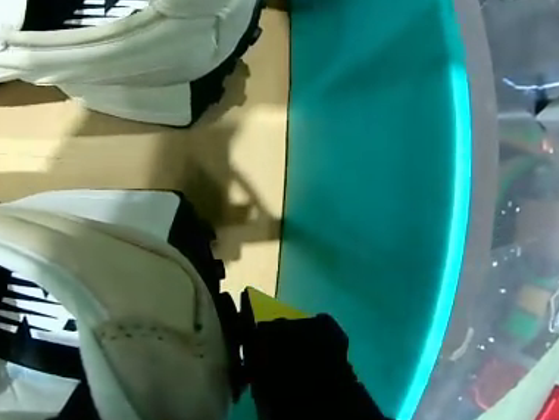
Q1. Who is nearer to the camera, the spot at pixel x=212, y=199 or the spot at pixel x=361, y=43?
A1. spot at pixel x=361, y=43

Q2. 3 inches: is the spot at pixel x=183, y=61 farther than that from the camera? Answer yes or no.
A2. Yes

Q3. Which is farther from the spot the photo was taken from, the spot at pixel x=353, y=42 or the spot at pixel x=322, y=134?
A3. spot at pixel x=322, y=134

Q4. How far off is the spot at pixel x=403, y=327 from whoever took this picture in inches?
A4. 3.8

